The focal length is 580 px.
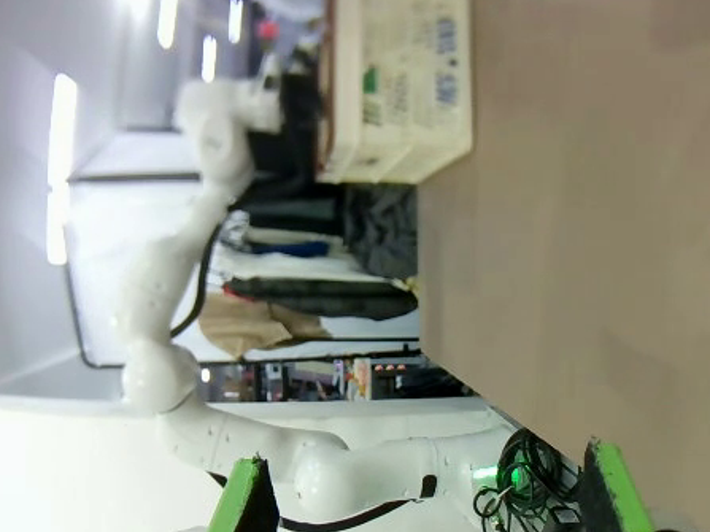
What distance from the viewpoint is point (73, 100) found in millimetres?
2704

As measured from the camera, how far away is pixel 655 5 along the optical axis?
34.9 cm

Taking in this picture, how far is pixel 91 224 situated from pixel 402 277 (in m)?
1.338

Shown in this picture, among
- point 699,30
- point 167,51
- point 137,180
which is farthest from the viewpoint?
point 167,51

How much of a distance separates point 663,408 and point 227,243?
1870 millimetres

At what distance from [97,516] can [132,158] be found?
4.770ft

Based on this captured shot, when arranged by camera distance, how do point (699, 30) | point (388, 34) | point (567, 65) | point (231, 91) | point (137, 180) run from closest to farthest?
point (699, 30) < point (567, 65) < point (388, 34) < point (231, 91) < point (137, 180)

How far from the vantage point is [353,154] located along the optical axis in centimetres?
86.9

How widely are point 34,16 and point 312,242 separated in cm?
182.0

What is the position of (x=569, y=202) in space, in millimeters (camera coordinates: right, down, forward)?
(198, -60, 507)

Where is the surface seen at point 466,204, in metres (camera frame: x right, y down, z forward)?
(0.164, -0.093, 0.838)

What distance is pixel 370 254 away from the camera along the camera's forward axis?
80.33 inches

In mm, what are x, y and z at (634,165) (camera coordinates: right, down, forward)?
(209, -77, 394)

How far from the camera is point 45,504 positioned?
1.633 meters

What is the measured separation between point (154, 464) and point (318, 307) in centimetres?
79.0

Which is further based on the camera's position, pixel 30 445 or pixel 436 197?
pixel 30 445

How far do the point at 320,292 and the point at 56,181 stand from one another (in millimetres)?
1372

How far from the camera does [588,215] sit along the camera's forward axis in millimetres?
472

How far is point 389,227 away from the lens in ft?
6.529

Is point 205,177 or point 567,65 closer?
point 567,65

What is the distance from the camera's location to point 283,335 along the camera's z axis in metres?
2.136

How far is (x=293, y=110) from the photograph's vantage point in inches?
37.34

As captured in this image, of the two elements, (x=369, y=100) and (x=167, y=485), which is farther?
(x=167, y=485)
